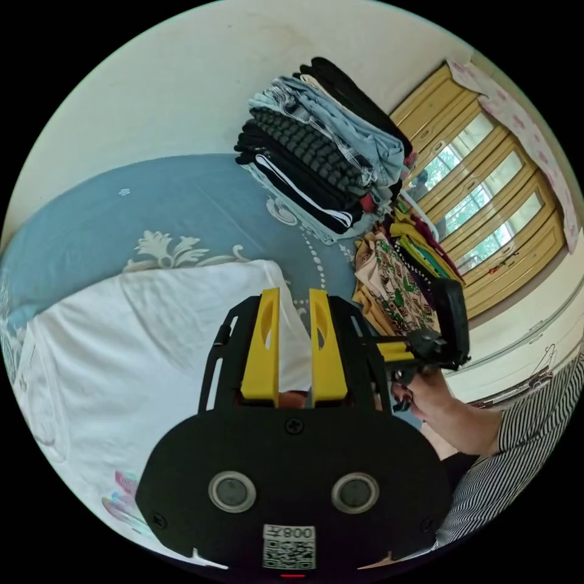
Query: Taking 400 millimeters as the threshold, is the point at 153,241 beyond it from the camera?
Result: no
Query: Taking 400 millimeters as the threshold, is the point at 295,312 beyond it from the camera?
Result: no
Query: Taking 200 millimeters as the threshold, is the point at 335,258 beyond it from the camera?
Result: yes
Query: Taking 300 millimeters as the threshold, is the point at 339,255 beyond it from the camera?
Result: yes
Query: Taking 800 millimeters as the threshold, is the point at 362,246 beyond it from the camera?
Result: no
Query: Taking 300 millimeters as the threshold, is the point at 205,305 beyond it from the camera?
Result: no
